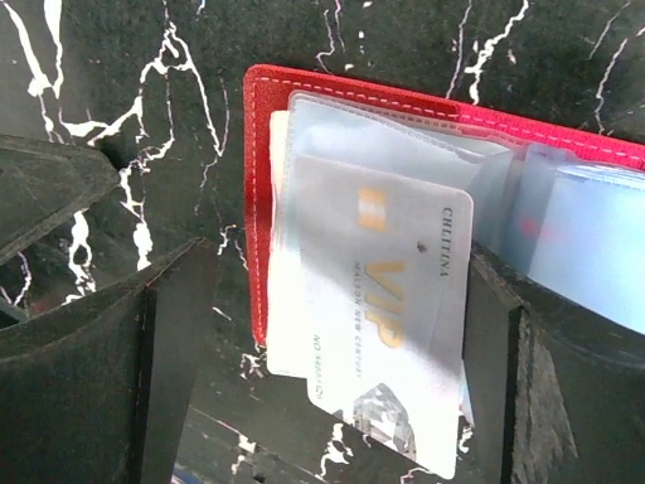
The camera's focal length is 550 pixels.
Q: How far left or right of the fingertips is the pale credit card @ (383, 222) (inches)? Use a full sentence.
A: Taken left-right from the claw, the pale credit card @ (383, 222) is located 0.5 in right.
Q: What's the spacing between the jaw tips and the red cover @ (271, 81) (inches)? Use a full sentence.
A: The gap from the gripper tips to the red cover is around 2.0 in.
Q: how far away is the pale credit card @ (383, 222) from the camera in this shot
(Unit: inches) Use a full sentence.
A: In this image, the depth of the pale credit card @ (383, 222) is roughly 5.0 in.
